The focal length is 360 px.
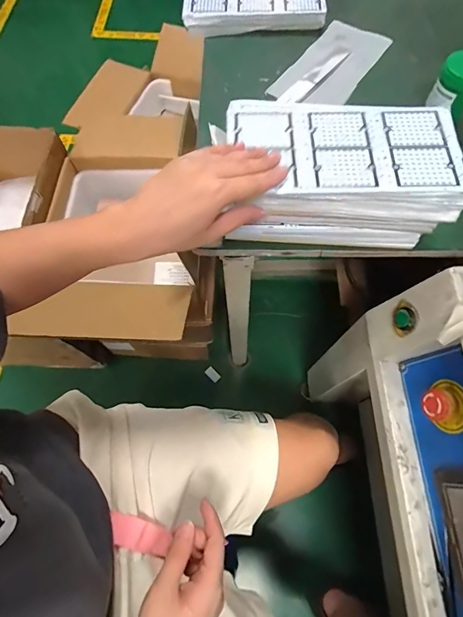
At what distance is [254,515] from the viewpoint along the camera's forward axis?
1.746 feet

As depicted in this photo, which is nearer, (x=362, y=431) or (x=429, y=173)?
(x=429, y=173)

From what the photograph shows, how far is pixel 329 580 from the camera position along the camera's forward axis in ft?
3.143

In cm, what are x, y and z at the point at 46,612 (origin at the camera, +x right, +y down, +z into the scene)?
(-13.5, 22.1, 27.6)

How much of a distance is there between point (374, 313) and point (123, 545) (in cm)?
45.5

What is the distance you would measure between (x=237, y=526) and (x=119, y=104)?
48.77 inches

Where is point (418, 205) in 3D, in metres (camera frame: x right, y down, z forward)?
(0.200, -0.111, 0.377)

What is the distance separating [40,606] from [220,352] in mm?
871

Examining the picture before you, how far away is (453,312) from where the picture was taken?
0.422 m

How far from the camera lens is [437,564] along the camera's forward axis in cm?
45.7

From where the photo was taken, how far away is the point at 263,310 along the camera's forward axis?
46.96 inches

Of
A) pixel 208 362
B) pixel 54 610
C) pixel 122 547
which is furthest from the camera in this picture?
pixel 208 362

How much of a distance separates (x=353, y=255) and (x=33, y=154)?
0.804m

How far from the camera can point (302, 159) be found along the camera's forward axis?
370 millimetres

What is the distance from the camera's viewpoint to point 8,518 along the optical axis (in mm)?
256

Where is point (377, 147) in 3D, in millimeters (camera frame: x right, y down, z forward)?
(156, -173, 374)

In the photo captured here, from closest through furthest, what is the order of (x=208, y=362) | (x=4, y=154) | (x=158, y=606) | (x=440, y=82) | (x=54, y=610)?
1. (x=54, y=610)
2. (x=158, y=606)
3. (x=440, y=82)
4. (x=4, y=154)
5. (x=208, y=362)

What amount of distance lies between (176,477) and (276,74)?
646 millimetres

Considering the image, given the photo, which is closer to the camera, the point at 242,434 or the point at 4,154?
the point at 242,434

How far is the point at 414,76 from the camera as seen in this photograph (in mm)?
586

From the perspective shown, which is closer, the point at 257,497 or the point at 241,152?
the point at 241,152

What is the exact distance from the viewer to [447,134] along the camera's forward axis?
0.380 metres

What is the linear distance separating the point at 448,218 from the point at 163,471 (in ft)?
1.533
